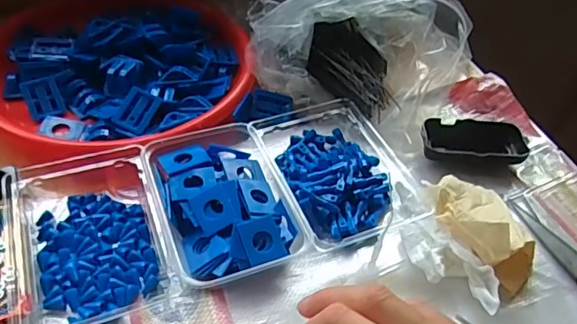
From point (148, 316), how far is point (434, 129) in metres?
0.342

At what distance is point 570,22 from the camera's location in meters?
1.262

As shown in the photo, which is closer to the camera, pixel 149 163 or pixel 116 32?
pixel 149 163

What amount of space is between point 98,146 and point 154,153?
6.5 cm

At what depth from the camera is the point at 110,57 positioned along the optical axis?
0.592 m

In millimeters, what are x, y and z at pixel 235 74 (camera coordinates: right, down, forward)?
(-64, -106, 627)

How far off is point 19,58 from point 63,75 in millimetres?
65

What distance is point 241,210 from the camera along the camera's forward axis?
0.453 meters

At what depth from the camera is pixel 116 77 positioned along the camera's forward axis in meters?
0.570

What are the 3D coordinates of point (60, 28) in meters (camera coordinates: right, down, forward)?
(-0.313, -0.184, 0.725)

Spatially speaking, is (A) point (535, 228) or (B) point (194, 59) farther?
(B) point (194, 59)

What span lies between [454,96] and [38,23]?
0.554 m

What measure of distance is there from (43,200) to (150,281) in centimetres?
13.9

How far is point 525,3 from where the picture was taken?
1313mm

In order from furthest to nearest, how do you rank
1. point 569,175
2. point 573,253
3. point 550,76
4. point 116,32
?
point 550,76, point 116,32, point 569,175, point 573,253

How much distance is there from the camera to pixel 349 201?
1.599ft

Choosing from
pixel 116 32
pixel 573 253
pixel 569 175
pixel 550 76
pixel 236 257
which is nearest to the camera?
pixel 236 257

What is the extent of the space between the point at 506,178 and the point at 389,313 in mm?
364

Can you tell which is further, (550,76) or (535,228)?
(550,76)

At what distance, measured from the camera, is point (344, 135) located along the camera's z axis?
1.859 ft

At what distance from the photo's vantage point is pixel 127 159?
0.498 metres

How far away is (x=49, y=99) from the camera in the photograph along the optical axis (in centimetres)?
57.1

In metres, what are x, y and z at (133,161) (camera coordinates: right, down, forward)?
(-0.144, -0.001, 0.492)
